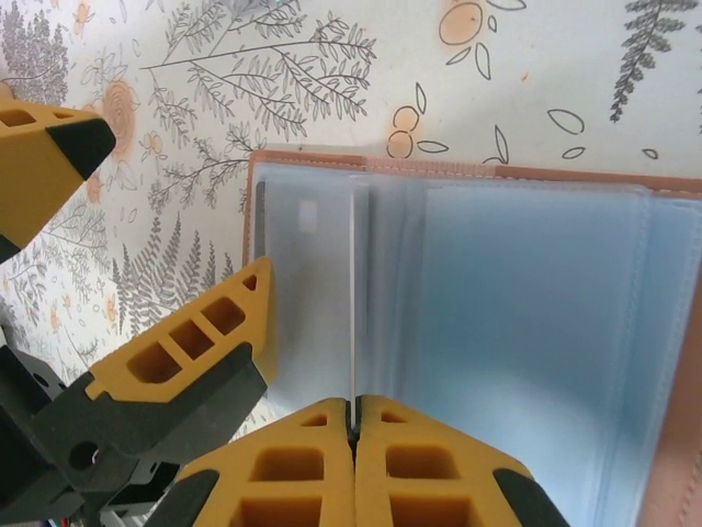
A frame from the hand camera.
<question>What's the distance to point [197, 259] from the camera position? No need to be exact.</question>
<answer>Close to 21 centimeters.</answer>
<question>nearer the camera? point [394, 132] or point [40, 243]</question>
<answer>Point [394, 132] is nearer.</answer>
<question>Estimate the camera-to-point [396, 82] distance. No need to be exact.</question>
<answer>Approximately 13 centimeters.</answer>
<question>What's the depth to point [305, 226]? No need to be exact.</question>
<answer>Estimated at 15 centimeters.</answer>
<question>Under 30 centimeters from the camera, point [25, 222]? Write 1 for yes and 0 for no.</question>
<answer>1</answer>
